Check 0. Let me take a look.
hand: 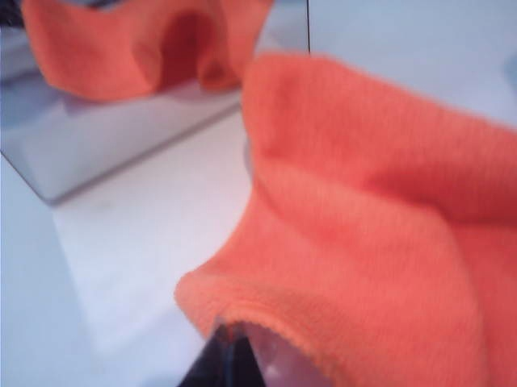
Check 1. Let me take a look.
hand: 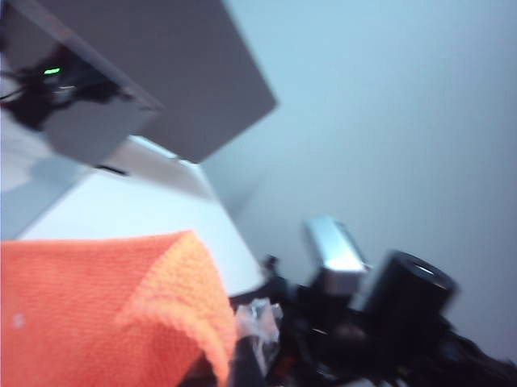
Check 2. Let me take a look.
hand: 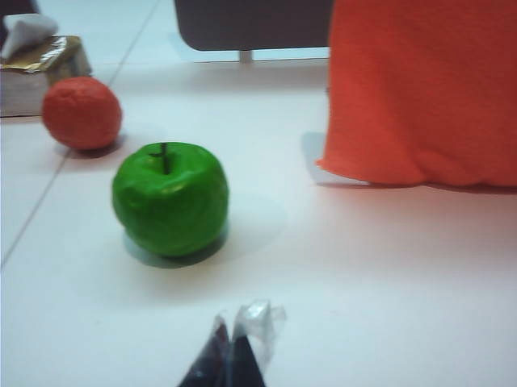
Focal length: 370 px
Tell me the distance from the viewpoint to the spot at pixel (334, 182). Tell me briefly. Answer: Approximately 0.343 metres.
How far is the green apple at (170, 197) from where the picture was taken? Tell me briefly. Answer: Maybe 0.227 metres.
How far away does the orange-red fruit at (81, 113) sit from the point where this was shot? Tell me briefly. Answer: Roughly 0.347 metres.
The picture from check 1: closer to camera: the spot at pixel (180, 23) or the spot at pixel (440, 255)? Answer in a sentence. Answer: The spot at pixel (180, 23) is nearer the lens.
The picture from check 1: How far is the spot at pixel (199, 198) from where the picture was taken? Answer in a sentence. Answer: Its depth is about 1.056 metres.
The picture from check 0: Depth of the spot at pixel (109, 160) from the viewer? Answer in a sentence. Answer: It's about 0.227 metres away.
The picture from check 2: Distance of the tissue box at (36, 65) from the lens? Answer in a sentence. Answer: The depth is 0.431 metres.
